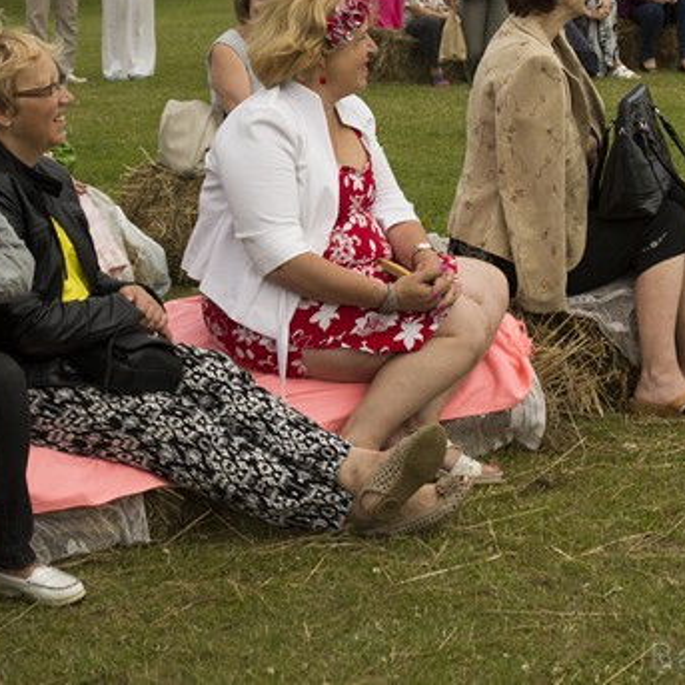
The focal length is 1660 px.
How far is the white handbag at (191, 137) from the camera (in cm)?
768.0
